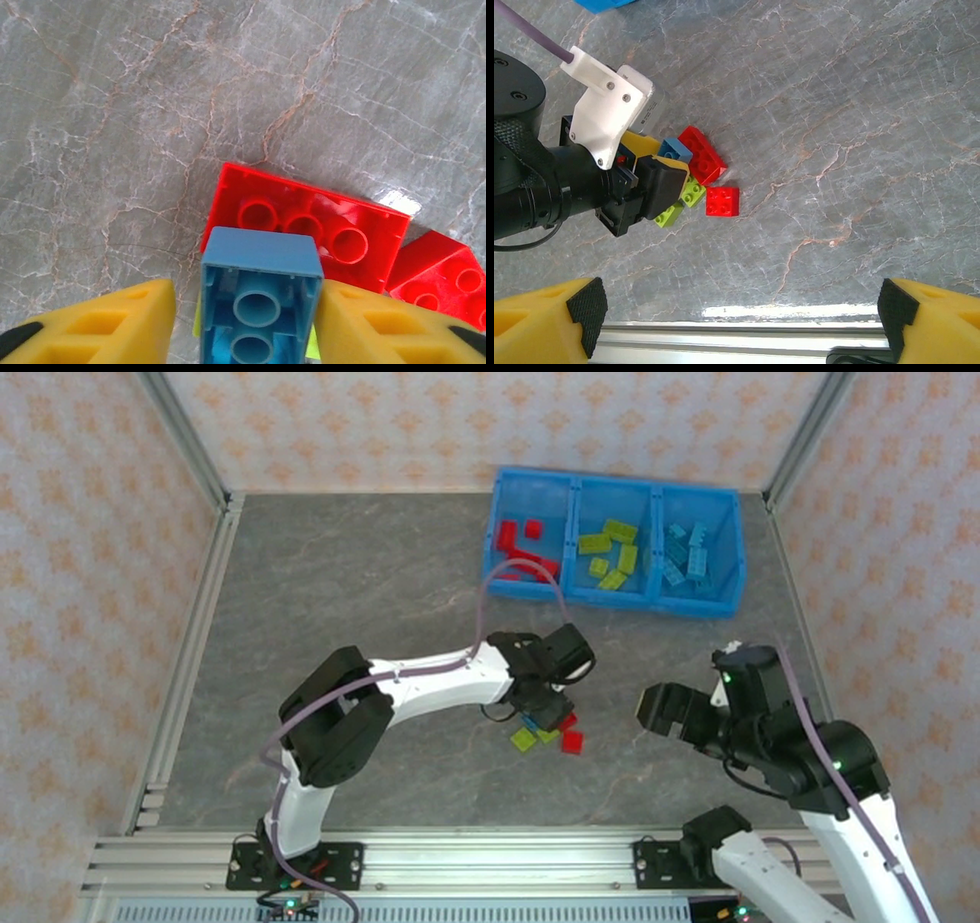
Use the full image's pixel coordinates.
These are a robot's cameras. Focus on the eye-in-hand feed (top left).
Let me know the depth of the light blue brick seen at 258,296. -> The depth is 0.087 meters.
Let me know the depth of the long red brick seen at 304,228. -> The depth is 0.104 meters.
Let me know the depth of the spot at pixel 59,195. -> The depth is 0.122 meters.
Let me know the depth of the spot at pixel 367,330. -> The depth is 0.062 meters.
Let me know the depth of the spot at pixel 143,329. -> The depth is 0.067 meters.
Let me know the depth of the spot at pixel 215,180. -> The depth is 0.120 meters.
